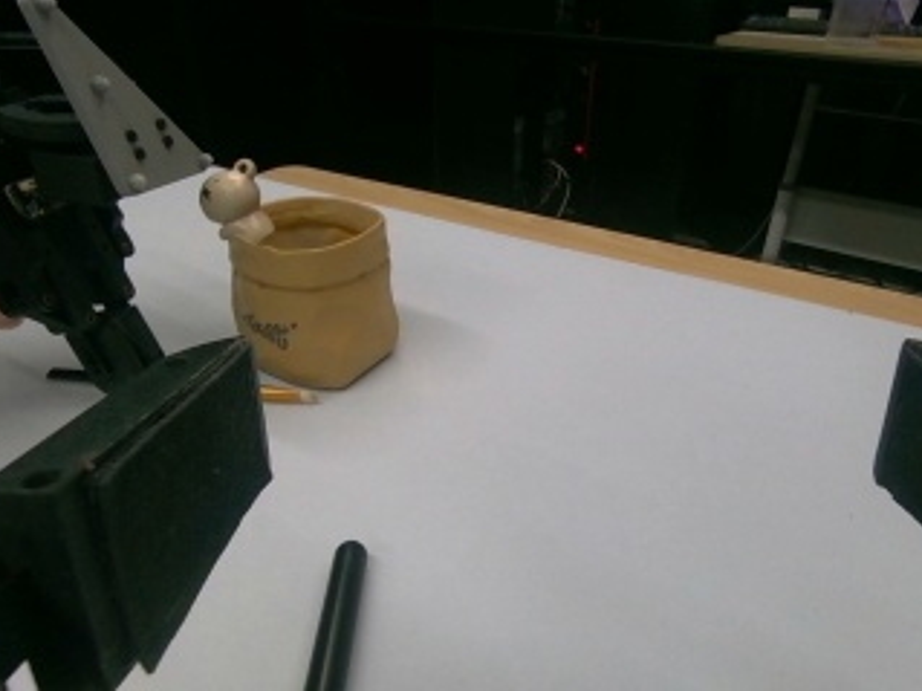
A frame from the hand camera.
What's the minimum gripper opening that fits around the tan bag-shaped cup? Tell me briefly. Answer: Approximately 0.078 m.
